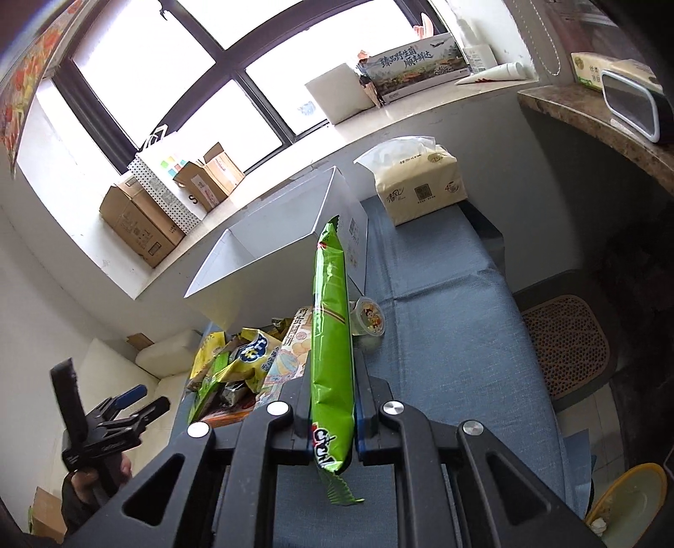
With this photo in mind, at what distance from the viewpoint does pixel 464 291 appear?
0.264m

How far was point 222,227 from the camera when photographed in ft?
1.969

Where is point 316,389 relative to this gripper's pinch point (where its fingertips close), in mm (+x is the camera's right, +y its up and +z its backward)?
(-6, 3, 45)

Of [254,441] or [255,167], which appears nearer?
[254,441]

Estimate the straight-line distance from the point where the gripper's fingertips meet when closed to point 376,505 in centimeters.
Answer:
16.1

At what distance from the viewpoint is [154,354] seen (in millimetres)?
1019

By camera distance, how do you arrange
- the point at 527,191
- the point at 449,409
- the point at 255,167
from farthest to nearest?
the point at 255,167 → the point at 527,191 → the point at 449,409

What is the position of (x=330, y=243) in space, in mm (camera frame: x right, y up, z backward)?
(-1, 27, -140)

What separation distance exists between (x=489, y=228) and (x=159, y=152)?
1.162 metres

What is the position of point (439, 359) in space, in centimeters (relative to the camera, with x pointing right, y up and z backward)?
(10.6, -6.6, -23.3)

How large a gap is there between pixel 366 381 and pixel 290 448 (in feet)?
0.127

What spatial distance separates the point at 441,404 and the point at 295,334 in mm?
160

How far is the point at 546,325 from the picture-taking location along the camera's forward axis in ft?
2.121

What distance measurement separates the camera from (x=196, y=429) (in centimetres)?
6.3

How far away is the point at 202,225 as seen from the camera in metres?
0.781

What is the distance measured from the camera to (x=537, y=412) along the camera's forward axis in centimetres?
14.5

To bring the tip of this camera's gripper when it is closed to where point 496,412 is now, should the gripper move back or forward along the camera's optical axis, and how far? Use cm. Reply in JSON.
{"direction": "forward", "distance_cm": 4.0}

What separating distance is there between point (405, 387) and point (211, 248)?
2.008 ft

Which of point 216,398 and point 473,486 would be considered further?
point 216,398

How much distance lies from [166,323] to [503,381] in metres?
1.153

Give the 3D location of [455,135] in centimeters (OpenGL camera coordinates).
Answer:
(24.2, 30.8, -39.9)

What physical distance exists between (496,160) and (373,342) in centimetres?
46.9

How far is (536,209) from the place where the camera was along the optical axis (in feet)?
1.563

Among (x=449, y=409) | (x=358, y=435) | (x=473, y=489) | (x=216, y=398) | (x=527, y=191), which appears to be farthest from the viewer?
(x=527, y=191)

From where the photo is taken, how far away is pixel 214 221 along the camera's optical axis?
67.4 centimetres

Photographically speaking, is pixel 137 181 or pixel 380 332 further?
pixel 137 181

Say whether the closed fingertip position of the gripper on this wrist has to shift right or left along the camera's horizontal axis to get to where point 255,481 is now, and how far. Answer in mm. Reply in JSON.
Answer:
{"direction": "left", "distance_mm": 19}
